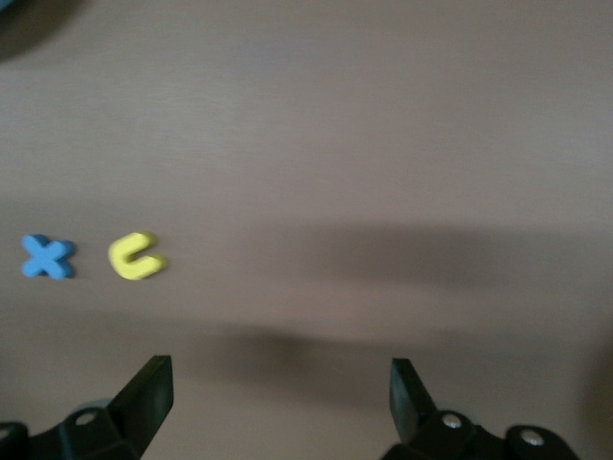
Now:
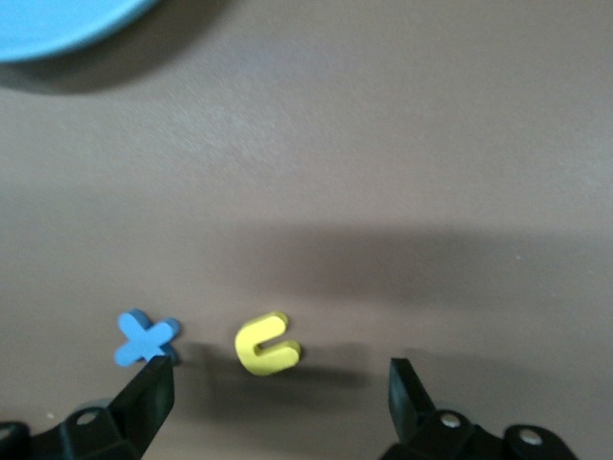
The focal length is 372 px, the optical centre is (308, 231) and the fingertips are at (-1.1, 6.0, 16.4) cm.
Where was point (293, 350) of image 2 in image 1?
[157, 260]
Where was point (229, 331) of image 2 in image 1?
[110, 248]
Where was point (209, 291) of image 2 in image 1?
[92, 218]
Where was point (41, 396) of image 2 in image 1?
out of view
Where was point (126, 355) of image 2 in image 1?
[31, 268]
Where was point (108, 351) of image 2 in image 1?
[17, 264]
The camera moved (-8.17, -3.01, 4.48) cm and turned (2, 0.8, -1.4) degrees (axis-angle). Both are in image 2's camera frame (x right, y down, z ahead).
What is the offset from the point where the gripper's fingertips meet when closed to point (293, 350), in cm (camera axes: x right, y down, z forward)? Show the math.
In image 1: (157, 260)
Lens distortion: small
Without the rotation = (157, 260) rotated by (-2, -0.8, 1.4) degrees = (150, 270)
Shift in x = 150 - 293 = -143 px
Pixels from centre = 150 - 308 = -158 px
Depth = (focal length × move right - pixels from centre × move ahead) / shift = (372 × (-8.17) - (-158) × 4.48) / (-143) = (-3039.24 - (-707.84)) / (-143) = -2331.4 / (-143) = 16.3 cm
Right of the camera = (x - centre x) × depth / focal length = (293 - 308) × 16.3 / 372 = -0.7 cm
Down from the camera = (y - centre y) × depth / focal length = (350 - 231) × 16.3 / 372 = 5.2 cm
Offset = (right, down, depth) - fingertips = (-0.7, 5.2, 16.3) - (-1.1, 6.0, 16.4) = (0.4, -0.8, -0.1) cm
If I closed now, would that point be between the fingertips? yes
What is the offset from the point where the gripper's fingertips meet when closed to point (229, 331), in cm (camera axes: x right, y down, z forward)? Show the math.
In image 1: (110, 248)
Lens distortion: small
Without the rotation = (110, 248) rotated by (-2, -0.8, 1.4) degrees = (102, 256)
Shift in x = 102 - 229 = -127 px
Pixels from centre = 102 - 308 = -206 px
Depth = (focal length × move right - pixels from centre × move ahead) / shift = (372 × (-8.17) - (-206) × 4.48) / (-127) = (-3039.24 - (-922.88)) / (-127) = -2116.36 / (-127) = 16.7 cm
Right of the camera = (x - centre x) × depth / focal length = (229 - 308) × 16.7 / 372 = -3.5 cm
Down from the camera = (y - centre y) × depth / focal length = (331 - 231) × 16.7 / 372 = 4.5 cm
Offset = (right, down, depth) - fingertips = (-3.5, 4.5, 16.7) - (-1.1, 6.0, 16.4) = (-2.4, -1.5, 0.3) cm
If I closed now, would that point be between the fingertips? maybe
